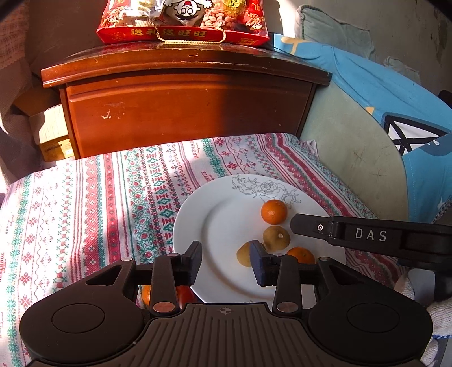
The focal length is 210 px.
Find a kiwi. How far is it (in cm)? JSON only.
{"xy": [276, 238], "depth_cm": 21.8}
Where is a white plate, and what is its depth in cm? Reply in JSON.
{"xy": [220, 216], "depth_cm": 25.2}
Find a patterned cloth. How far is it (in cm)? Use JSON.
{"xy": [71, 219], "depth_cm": 21.3}
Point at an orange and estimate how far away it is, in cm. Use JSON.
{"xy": [273, 212], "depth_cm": 24.5}
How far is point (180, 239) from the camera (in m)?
0.210
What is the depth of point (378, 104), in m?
0.252
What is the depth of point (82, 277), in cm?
16.9
